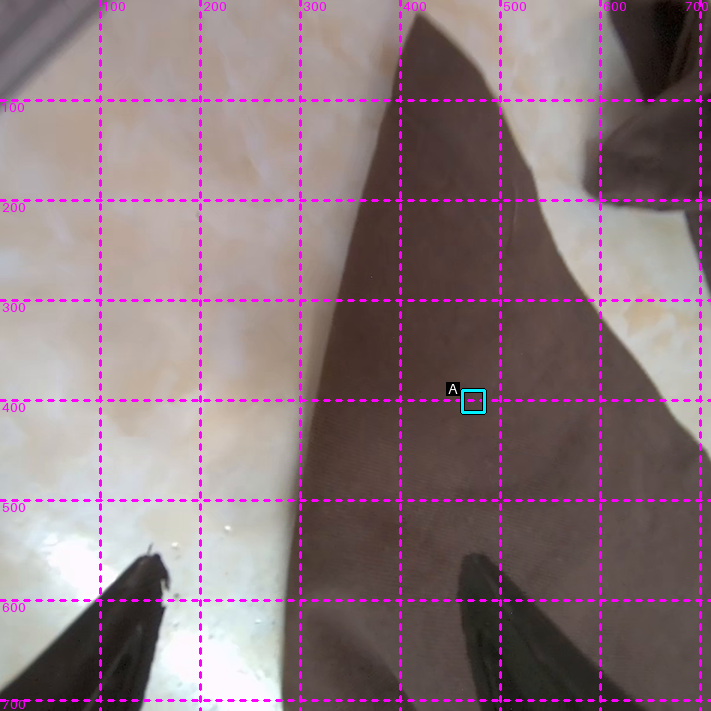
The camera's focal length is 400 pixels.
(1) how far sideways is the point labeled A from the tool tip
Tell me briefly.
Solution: My estimate is 70 millimetres right.
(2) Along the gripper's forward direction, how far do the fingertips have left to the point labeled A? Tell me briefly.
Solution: 81 millimetres along the approach axis.
